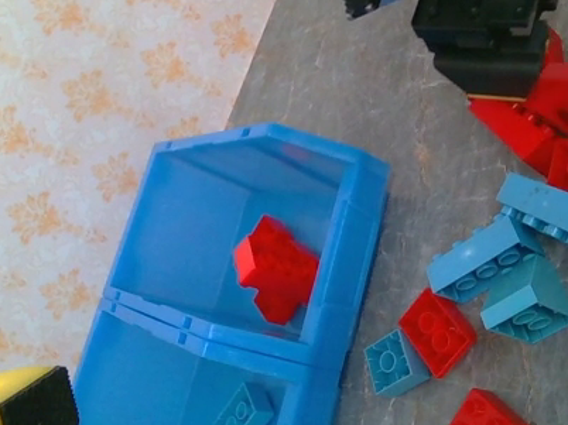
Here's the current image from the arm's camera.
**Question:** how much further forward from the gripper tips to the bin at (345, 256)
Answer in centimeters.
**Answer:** 25.8

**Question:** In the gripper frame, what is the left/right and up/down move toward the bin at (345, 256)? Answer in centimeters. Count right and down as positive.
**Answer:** 0.2, 13.9

